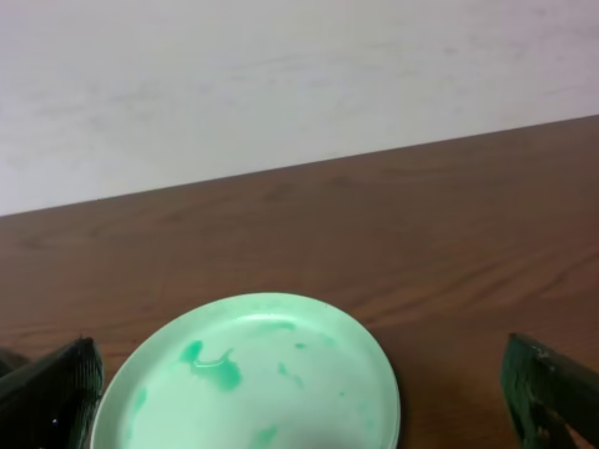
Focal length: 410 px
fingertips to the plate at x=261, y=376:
215 millimeters.
